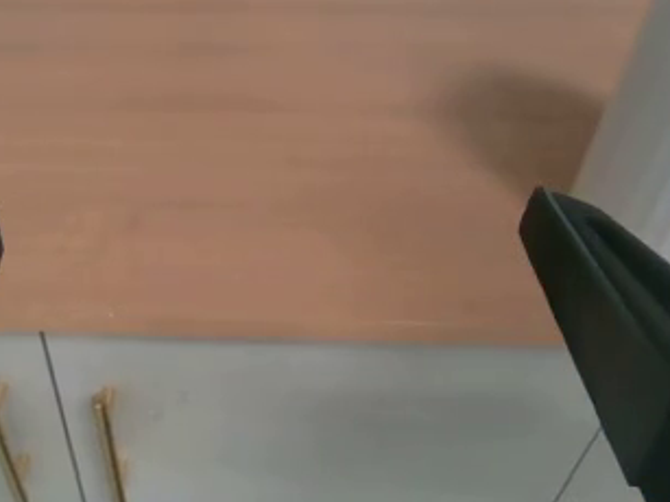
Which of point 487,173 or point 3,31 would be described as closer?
point 487,173

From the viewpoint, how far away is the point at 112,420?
45.9 cm

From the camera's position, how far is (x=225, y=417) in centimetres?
46.5

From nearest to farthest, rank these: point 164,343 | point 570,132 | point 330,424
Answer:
point 164,343 < point 330,424 < point 570,132

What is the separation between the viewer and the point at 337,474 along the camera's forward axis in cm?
54.5

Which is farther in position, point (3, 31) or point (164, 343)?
point (3, 31)

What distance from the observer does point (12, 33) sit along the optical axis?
654 millimetres

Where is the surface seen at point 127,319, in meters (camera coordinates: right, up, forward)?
(-0.120, -0.040, 0.397)

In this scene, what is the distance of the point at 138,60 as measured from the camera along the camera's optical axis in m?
0.63

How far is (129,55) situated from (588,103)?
0.40 metres

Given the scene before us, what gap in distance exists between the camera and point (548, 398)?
0.47 m

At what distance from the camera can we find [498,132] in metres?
0.58

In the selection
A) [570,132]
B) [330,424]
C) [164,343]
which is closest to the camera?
[164,343]

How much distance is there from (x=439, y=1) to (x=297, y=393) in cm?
50.8

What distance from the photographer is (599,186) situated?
0.47 metres

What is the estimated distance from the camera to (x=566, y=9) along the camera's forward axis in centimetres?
79.1

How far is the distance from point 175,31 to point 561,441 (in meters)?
0.49

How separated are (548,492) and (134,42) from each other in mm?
537

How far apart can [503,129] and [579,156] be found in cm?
5.9

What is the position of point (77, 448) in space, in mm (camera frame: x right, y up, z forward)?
(-184, -142, 484)

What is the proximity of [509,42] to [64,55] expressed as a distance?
425 millimetres

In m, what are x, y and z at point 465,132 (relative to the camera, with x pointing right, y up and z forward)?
(0.098, 0.093, 0.579)
